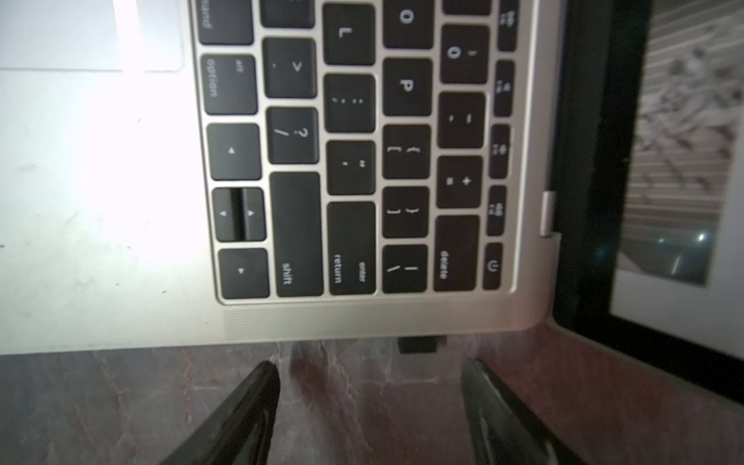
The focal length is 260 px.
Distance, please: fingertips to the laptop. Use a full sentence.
The straight-line distance between the gripper tips and the laptop is 3.0 inches.
